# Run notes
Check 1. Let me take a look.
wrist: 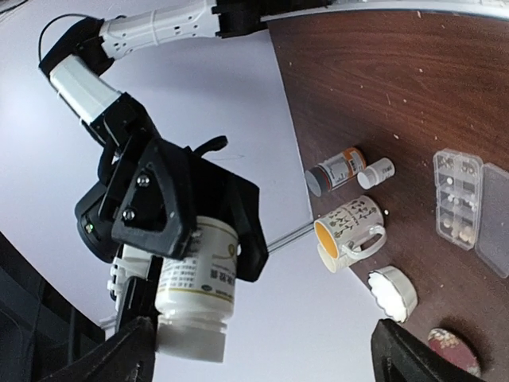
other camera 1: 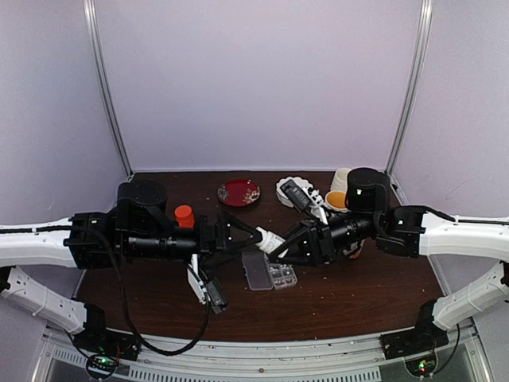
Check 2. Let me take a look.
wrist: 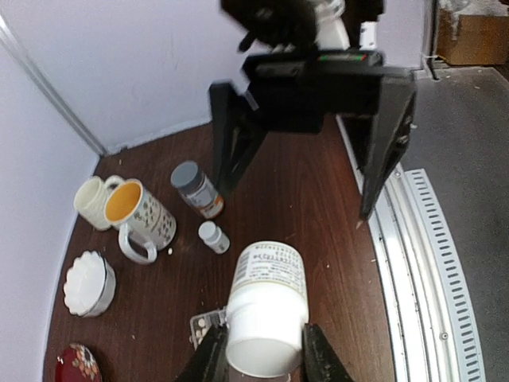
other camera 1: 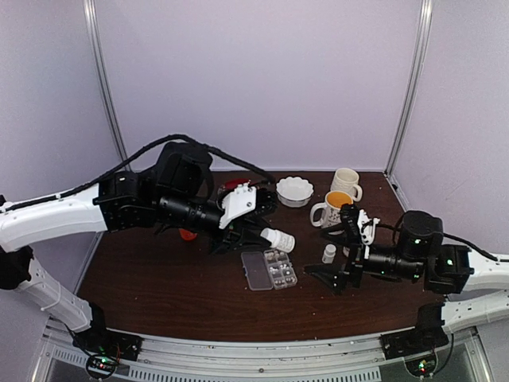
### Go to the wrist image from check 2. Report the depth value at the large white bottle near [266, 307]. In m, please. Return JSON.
{"estimate_m": 0.089}

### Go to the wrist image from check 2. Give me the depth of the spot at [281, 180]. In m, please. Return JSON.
{"estimate_m": 0.492}

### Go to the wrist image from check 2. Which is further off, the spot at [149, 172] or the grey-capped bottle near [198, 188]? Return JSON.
{"estimate": "spot at [149, 172]"}

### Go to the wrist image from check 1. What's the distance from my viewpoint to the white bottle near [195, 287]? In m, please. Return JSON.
{"estimate_m": 0.096}

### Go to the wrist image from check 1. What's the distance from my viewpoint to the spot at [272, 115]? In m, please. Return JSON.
{"estimate_m": 0.735}

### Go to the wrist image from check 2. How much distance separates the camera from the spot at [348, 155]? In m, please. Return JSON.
{"estimate_m": 0.483}

